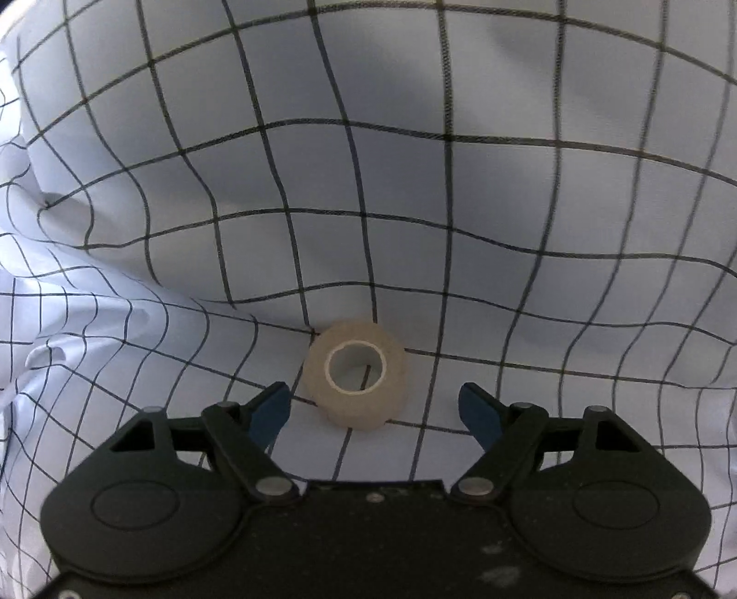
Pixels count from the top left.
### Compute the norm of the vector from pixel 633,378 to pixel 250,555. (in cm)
About 17.6 centimeters

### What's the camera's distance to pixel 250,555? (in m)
About 0.038 meters

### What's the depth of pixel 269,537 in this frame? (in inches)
About 1.7 inches

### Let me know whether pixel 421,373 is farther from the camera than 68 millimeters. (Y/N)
Y

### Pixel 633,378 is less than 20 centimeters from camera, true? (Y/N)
Y

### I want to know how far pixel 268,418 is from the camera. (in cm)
About 10.5 centimeters

